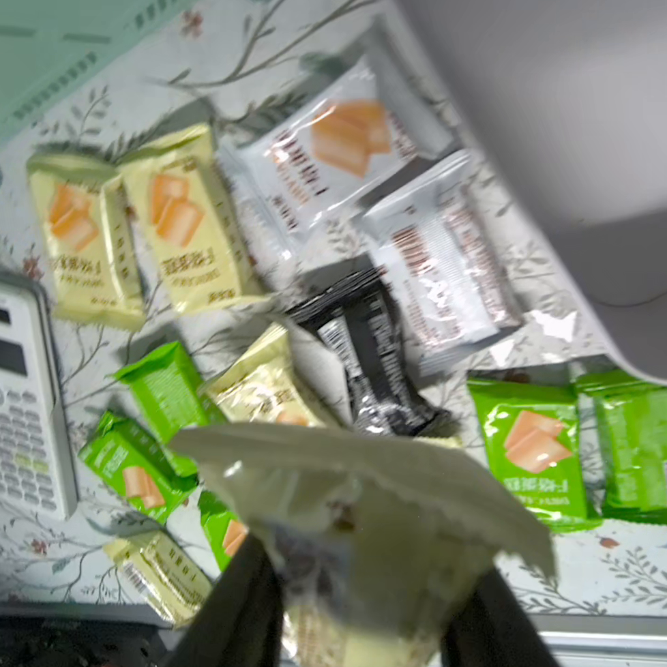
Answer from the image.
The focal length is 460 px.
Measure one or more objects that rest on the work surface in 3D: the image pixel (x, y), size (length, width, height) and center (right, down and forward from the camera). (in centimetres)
black snack packet: [356, 318], [7.2, 4.4, 2.6], [1.7, 1.0, 21.8] cm
green snack packet: [530, 433], [7.9, 4.3, 1.5], [9.6, 4.9, 21.9] cm

